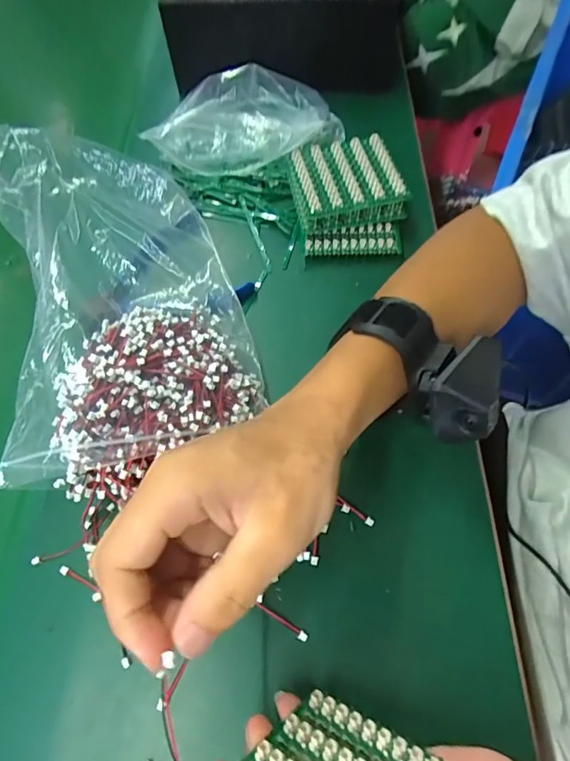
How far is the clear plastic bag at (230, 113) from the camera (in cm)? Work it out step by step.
Edge pixels: (159, 151), (318, 93)
Actual size ≈ 15.6 cm
Size in the image = √((318 - 159)² + (151 - 93)²) = 169 px
Focal length ≈ 450 px
Distance = focal length · actual size / size in the image = 450 · 15.6 / 169 = 41.5 cm
